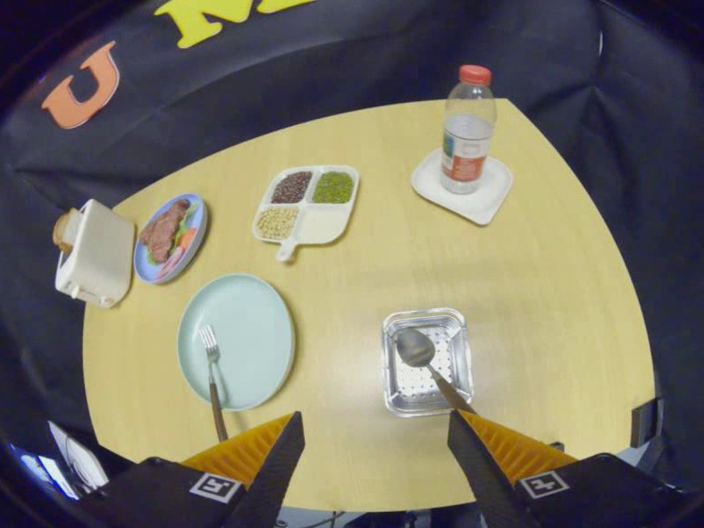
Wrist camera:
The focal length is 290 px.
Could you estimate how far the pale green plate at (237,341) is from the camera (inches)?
14.5 in from the camera.
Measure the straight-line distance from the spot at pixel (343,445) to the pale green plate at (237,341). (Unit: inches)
Best guess: 8.4 in.
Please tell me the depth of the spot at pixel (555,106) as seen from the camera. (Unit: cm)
Its depth is about 55.6 cm.
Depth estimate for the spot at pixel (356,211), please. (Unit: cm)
Around 42.4 cm.
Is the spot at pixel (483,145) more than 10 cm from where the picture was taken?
Yes
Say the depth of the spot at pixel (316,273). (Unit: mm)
The spot at pixel (316,273) sits about 393 mm away.
